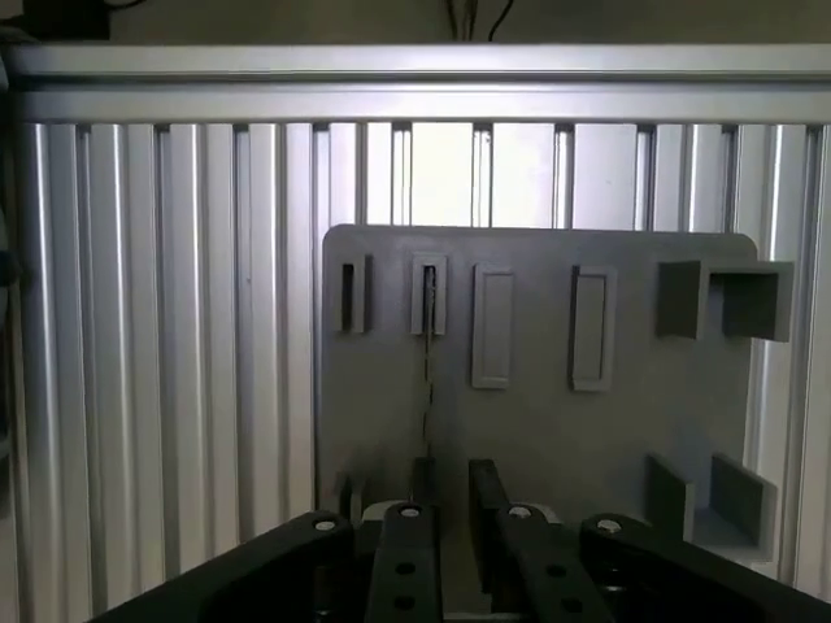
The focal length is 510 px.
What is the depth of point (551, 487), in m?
0.25
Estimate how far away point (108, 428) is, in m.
0.26
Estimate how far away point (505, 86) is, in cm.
25.0
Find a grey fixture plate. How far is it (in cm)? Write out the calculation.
Pixel: (569, 440)
Edge pixels: (322, 375), (745, 393)
Size in the image = sqrt((745 - 322)**2 + (393 - 375)**2) = 423 px
Actual size ~ 20.6 cm
Depth = focal length * actual size / size in the image = 510 * 20.6 / 423 = 24.8 cm
